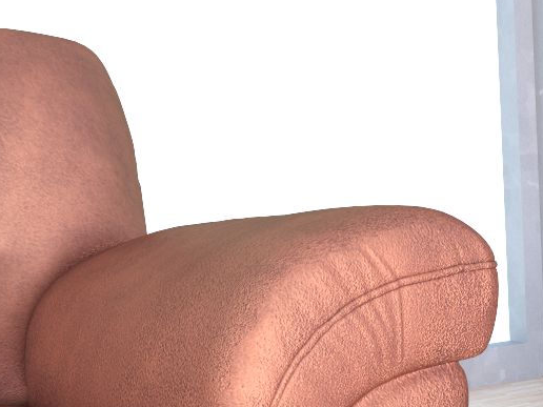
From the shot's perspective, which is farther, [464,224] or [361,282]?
[464,224]

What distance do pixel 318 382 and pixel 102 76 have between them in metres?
0.87

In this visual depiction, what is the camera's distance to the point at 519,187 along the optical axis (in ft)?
11.2

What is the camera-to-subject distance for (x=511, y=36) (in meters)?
3.43

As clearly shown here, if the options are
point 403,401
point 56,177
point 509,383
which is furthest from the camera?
point 509,383

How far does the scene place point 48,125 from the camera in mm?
1293

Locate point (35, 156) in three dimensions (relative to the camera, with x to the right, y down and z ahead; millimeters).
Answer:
(-305, -60, 1268)

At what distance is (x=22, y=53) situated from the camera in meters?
1.36

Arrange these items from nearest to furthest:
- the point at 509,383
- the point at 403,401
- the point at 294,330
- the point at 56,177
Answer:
the point at 294,330, the point at 403,401, the point at 56,177, the point at 509,383

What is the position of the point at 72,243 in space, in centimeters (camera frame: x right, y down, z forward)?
(-26, 5, 126)

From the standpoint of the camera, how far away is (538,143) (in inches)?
135

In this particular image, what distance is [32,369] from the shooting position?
1131 millimetres

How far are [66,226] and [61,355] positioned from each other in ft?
0.88

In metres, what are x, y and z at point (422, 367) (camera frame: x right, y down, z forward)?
(0.12, 0.14, 0.76)

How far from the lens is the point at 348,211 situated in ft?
2.61

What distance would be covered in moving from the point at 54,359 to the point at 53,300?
126mm

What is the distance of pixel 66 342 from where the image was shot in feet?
3.38

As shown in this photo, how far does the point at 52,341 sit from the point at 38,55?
47 centimetres

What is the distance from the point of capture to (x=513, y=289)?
3449mm

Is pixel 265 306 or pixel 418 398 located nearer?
pixel 265 306

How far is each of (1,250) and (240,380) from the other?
2.05 ft

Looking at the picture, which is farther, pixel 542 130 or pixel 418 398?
pixel 542 130

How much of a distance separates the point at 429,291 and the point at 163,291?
0.84 ft
